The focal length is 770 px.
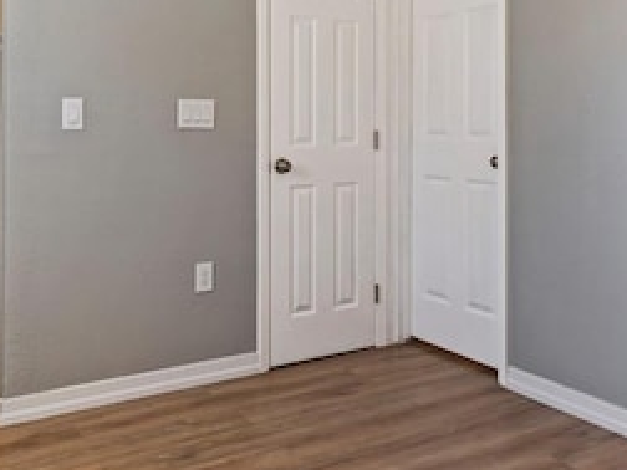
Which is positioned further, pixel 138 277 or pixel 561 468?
pixel 138 277

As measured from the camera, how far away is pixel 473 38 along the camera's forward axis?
3.38 meters

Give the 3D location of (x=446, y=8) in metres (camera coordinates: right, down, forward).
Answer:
(0.63, -1.07, 3.52)

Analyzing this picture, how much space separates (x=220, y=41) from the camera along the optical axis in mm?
3402

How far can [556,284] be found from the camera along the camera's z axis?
3033mm

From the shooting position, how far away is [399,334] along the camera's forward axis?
3.99 meters

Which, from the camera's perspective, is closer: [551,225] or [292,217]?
[551,225]

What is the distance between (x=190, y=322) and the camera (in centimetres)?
348

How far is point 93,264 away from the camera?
3256 millimetres

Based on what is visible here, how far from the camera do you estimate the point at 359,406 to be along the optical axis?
3164mm

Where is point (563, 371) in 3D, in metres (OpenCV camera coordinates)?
(1.00, 0.54, 3.04)

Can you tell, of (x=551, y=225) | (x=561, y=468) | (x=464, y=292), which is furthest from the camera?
(x=464, y=292)

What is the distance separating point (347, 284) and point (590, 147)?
4.81 feet

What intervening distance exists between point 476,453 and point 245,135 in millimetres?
1697

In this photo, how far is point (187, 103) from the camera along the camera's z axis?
3367 mm

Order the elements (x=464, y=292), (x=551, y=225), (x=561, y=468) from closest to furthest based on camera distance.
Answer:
(x=561, y=468), (x=551, y=225), (x=464, y=292)

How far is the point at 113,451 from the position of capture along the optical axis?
284 cm

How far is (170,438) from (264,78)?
1.59 m

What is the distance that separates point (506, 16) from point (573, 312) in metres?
1.26

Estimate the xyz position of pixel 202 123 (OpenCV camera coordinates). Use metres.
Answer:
(-0.48, -0.50, 3.41)

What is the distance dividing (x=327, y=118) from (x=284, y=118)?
0.74 ft

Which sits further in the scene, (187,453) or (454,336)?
(454,336)

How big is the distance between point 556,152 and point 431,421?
115 centimetres
